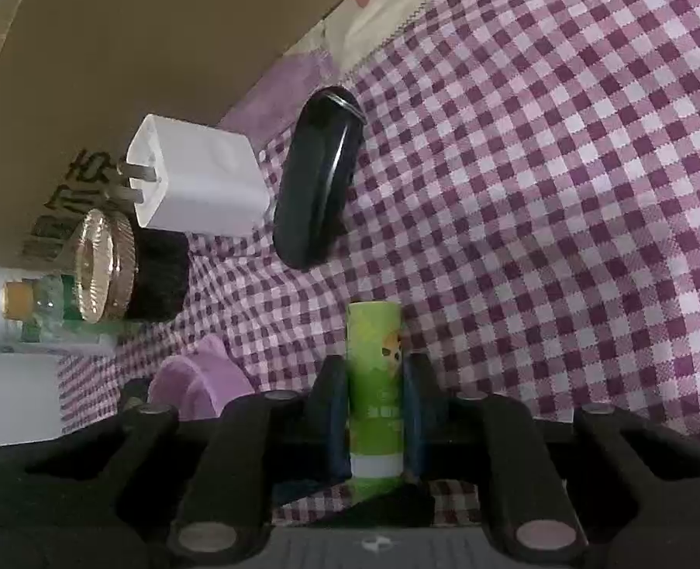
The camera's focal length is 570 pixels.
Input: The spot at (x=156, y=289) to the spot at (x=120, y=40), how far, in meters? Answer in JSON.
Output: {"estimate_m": 0.115}
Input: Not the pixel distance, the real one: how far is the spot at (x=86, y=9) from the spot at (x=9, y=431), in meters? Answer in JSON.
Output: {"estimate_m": 1.202}
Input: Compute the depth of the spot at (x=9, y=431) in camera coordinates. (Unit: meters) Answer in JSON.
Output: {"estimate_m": 1.082}
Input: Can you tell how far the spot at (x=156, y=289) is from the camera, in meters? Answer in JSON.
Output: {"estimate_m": 0.258}
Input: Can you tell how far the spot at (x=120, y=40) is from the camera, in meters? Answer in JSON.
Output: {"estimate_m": 0.187}
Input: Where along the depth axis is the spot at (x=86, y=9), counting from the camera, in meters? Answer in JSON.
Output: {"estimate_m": 0.167}
